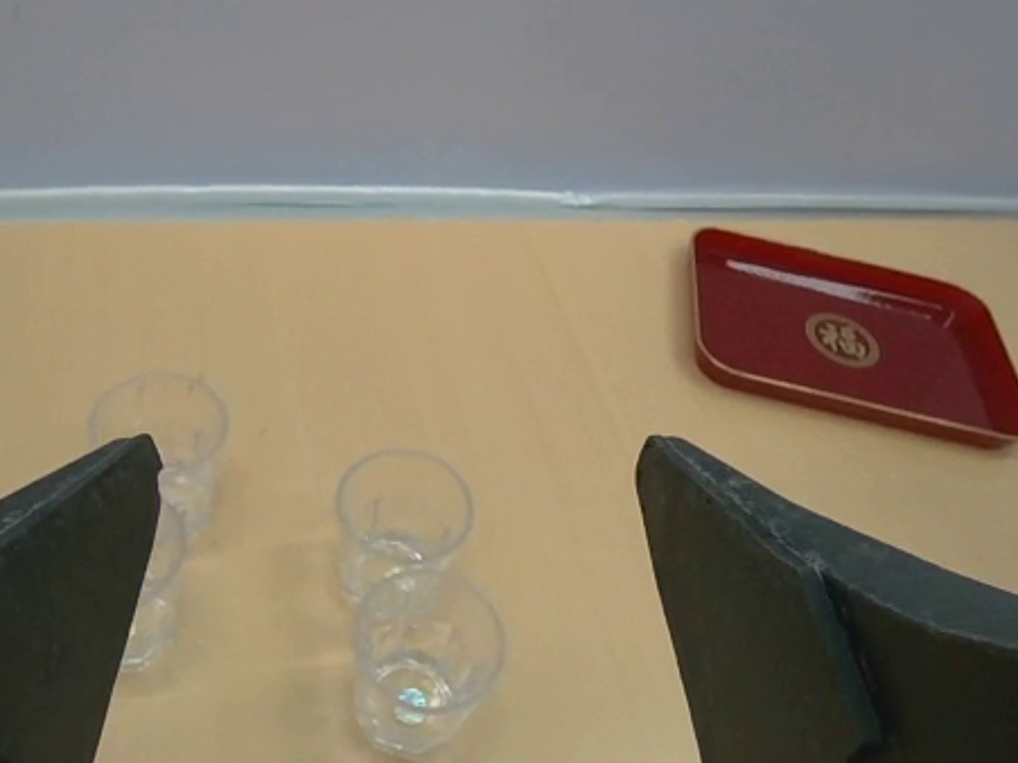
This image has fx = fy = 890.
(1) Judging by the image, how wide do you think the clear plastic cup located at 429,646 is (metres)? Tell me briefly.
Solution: Something like 0.069 m.
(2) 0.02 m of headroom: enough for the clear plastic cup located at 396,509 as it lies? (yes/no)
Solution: No
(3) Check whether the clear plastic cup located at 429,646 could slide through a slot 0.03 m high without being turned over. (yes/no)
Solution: Yes
